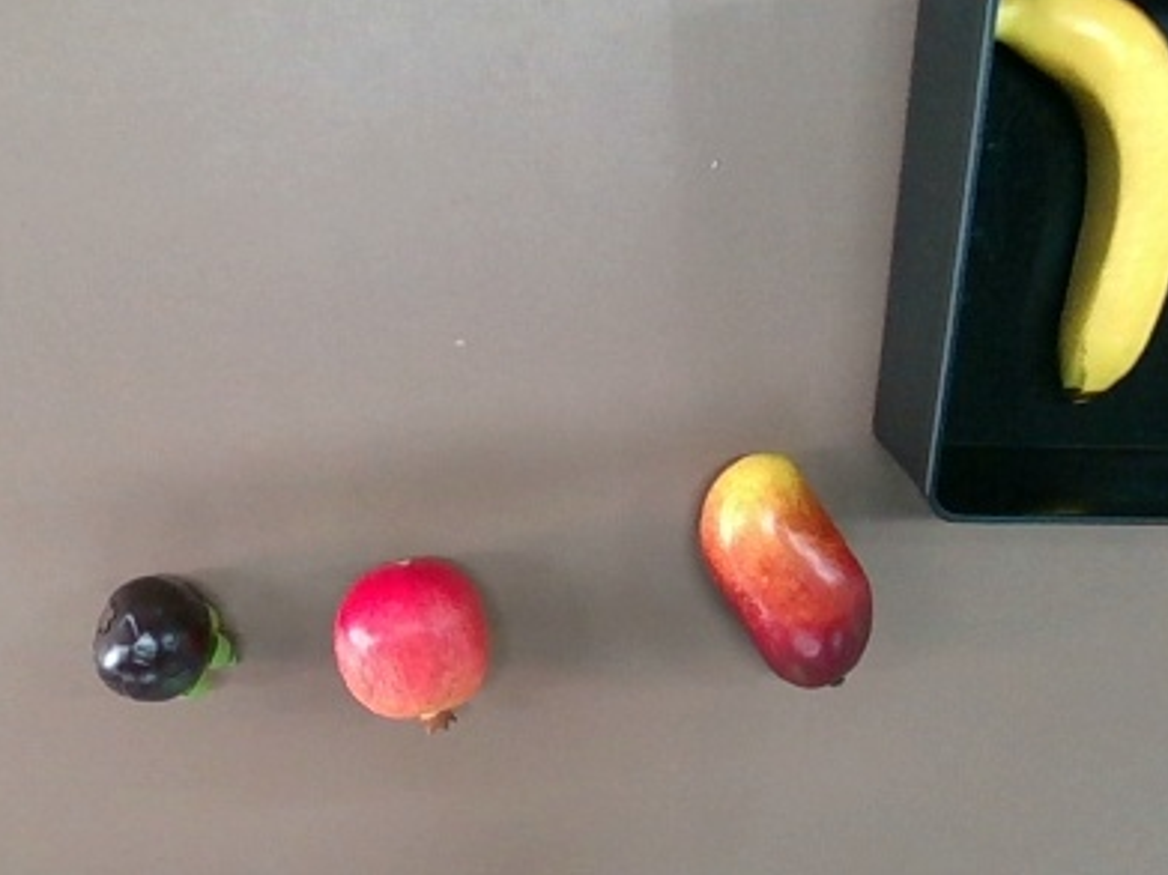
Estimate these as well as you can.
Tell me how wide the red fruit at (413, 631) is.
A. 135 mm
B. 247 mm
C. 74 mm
C
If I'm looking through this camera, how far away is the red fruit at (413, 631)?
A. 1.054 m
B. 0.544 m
B
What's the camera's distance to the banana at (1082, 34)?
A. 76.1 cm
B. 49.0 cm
B
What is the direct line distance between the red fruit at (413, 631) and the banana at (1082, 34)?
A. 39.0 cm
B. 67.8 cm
A
